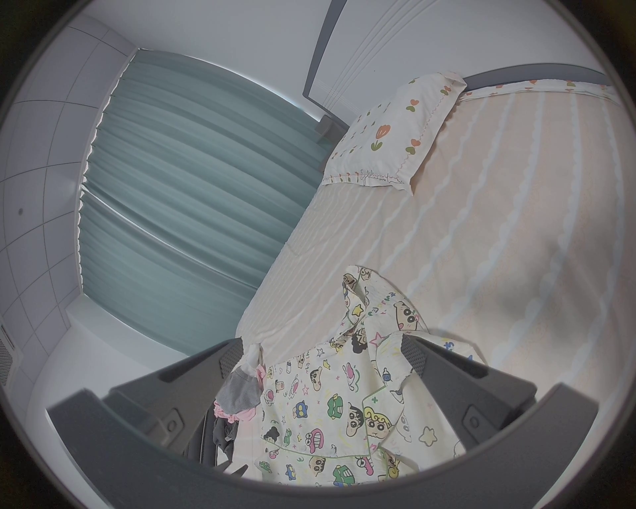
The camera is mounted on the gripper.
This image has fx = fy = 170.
Question: Need depth of point <251, 280> from the camera. Measure in metres. Tell me briefly.
Answer: The depth is 1.654m.

Question: is point <459, 195> nearer to camera compared to point <363, 197>
(Y/N)
Answer: Y

Question: I'd like to know which is nearer the camera: point <232, 188> or point <400, 175>. Tell me briefly.
Answer: Point <400, 175>.

Question: At what distance from the camera does point <408, 197> appear in metres? Tell me briefly.
Answer: About 0.334m from the camera.

Question: What's the range from the camera to point <302, 188> in metres? Tell me briefly.
Answer: Close to 1.433m.

